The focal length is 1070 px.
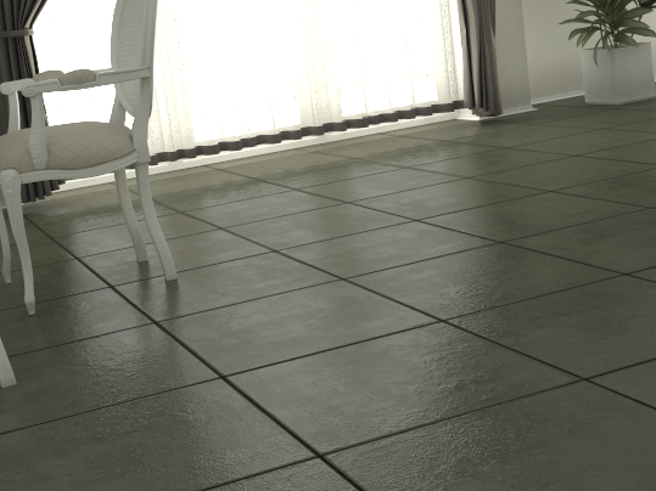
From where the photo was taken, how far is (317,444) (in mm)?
2130

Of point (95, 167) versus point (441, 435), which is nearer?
point (441, 435)

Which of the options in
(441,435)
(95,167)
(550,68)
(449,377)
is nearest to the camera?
(441,435)

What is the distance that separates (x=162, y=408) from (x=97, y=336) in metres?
0.73

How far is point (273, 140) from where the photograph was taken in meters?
6.35

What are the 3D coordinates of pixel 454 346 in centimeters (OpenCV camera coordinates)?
(30, 24, 261)

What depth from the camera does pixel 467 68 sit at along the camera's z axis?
262 inches

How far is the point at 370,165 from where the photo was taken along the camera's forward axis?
18.6ft

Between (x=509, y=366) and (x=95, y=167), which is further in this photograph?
(x=95, y=167)

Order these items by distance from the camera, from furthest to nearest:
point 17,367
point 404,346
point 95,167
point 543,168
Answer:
point 543,168 > point 95,167 > point 17,367 > point 404,346

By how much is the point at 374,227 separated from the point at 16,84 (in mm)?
1424

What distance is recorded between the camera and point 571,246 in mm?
3441

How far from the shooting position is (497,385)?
7.63 feet

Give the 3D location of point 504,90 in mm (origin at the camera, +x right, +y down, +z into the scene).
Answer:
(1151, -1016, 7073)

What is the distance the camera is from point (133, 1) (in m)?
3.76

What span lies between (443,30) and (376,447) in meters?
4.98

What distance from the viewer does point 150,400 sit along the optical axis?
250 cm

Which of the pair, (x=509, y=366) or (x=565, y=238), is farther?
(x=565, y=238)

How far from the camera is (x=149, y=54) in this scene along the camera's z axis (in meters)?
3.50

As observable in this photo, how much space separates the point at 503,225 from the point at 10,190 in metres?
1.71

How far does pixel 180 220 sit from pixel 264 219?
449 mm

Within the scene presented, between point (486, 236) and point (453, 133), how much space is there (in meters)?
2.90

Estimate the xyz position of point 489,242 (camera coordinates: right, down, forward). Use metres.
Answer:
(0.54, -0.01, 3.63)
